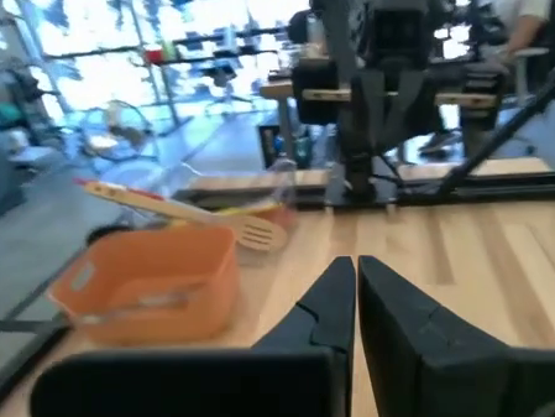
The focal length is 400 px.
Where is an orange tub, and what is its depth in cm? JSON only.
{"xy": [147, 291], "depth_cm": 56.1}
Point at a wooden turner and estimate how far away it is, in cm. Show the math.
Position in the image: (260, 233)
Opposite edges: (78, 182), (286, 241)
Size in pixels = sqrt((286 - 78)^2 + (241 - 182)^2) = 216 px
Physical size: about 32.3 cm
Distance = focal length * physical size / size in pixels = 400 * 32.3 / 216 = 59.8 cm
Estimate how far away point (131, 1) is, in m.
4.12
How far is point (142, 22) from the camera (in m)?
4.20
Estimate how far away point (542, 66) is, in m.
2.28
